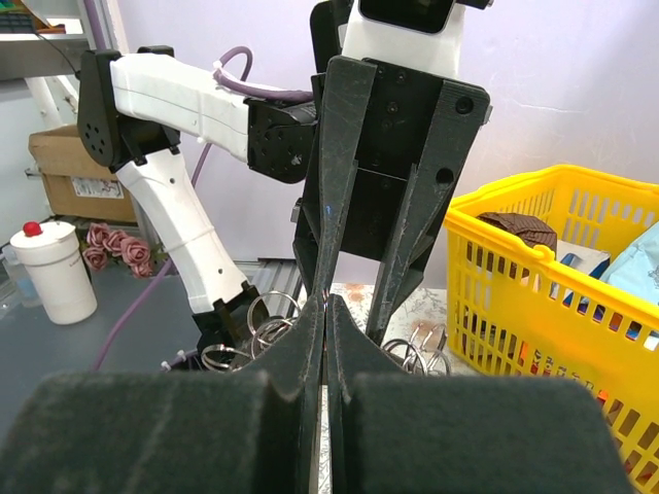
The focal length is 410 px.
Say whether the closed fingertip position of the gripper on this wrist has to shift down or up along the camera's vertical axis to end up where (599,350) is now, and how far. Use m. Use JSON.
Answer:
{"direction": "down", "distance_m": 0.082}

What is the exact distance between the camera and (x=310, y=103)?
339 mm

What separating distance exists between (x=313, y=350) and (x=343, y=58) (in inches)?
5.43

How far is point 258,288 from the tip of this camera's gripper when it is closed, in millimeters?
649

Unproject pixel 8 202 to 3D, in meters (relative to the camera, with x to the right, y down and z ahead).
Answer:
(-1.515, -0.232, 1.886)

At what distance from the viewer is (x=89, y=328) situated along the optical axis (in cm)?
68.2

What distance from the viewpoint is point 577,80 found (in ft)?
2.063

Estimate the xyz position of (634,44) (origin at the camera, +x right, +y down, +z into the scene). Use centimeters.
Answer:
(45.6, -30.9, 59.8)

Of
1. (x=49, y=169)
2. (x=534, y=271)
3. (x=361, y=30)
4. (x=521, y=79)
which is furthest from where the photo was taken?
(x=49, y=169)

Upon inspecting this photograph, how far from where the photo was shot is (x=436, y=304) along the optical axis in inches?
28.97

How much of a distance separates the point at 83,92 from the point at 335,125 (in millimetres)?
359

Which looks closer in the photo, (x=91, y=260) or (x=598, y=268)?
(x=598, y=268)

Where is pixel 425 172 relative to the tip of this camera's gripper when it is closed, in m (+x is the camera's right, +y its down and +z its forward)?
(0.044, -0.054, 0.031)

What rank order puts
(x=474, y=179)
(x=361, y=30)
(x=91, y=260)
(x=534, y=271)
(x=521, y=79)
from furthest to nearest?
(x=91, y=260)
(x=474, y=179)
(x=521, y=79)
(x=534, y=271)
(x=361, y=30)

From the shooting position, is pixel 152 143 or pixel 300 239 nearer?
pixel 300 239

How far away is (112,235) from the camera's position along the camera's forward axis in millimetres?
796

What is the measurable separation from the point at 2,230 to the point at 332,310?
2257 mm

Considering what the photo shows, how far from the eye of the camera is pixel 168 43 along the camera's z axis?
66.4 cm

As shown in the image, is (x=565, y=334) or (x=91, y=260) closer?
(x=565, y=334)

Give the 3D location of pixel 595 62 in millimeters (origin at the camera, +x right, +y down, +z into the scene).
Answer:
(409, -291, 615)

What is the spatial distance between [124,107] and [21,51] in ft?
2.013

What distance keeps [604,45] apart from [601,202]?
0.235 meters

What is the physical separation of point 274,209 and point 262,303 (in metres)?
0.314

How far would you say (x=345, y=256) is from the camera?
2.775 feet

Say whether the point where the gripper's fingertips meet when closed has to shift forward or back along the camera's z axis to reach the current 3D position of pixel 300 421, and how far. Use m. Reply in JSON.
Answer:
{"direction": "back", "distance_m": 0.103}

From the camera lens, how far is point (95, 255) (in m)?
0.814

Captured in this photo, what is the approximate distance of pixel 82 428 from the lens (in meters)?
0.031
